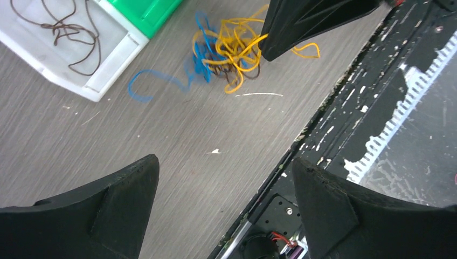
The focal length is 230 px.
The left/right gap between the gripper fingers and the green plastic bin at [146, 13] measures eleven centimetres to the left.
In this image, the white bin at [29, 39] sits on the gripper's left.
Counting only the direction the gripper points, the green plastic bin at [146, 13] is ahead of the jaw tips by twenty-four centimetres.
